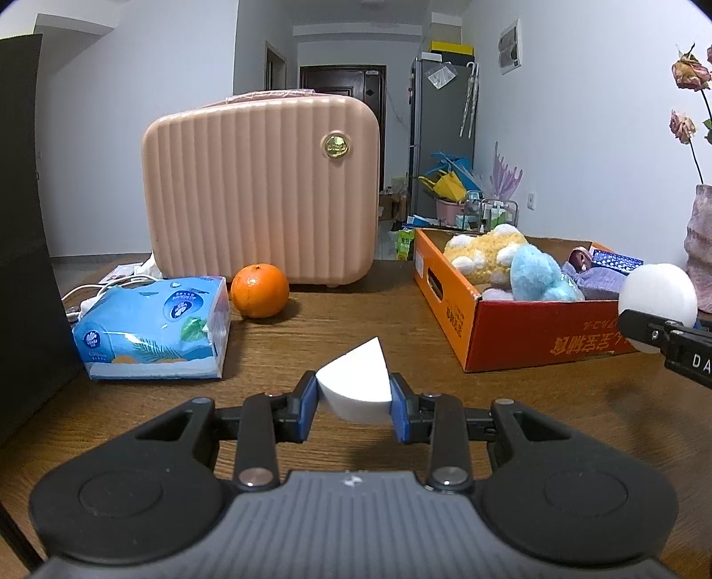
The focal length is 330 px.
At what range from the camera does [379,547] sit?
1.62 inches

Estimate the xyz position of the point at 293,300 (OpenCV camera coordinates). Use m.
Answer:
(-0.073, 0.003, 0.391)

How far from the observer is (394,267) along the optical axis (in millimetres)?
498

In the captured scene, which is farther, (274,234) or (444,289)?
(274,234)

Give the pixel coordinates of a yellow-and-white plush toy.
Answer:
(483,256)

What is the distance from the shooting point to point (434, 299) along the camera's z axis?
0.36 metres

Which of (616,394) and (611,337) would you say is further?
(611,337)

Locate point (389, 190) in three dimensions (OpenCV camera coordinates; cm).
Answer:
(47.7, -148.6, 443.5)

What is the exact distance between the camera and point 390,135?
4.15 m

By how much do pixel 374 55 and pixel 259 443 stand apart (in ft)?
15.92

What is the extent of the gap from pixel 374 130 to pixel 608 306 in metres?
0.30

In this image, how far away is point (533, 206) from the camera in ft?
5.21

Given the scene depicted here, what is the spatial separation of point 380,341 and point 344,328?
4.1cm

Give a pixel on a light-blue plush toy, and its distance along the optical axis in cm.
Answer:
[536,274], 25.5 cm

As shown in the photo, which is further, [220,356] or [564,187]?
[564,187]

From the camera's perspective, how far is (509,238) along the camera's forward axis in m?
0.31

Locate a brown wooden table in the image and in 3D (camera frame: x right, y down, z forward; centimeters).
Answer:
[356, 321], at (0.2, 2.4, 34.9)

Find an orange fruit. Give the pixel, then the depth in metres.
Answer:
(259, 291), 0.326 metres

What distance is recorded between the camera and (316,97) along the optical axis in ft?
1.03

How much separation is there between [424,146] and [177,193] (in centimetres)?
267.7

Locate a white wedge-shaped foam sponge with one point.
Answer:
(354, 386)

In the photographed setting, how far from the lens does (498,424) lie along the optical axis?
0.09 meters
